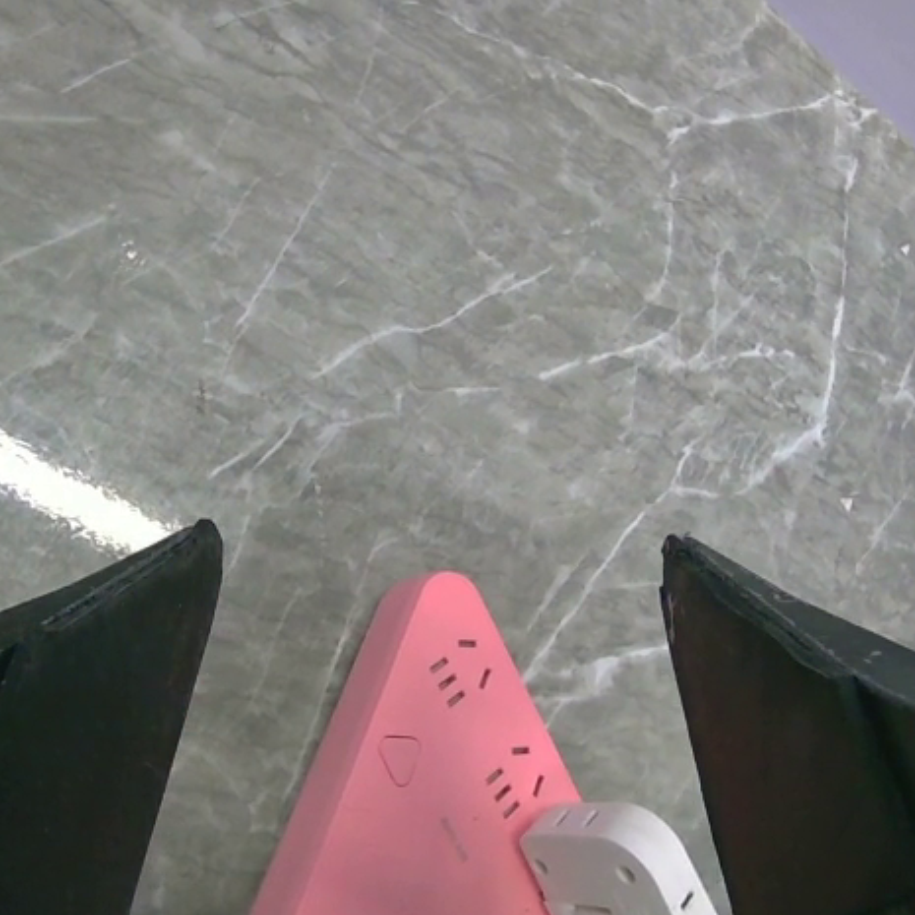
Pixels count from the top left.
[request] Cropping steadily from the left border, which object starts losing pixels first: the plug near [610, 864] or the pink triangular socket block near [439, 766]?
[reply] The pink triangular socket block
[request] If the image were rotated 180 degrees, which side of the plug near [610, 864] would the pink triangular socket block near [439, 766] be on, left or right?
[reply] Right
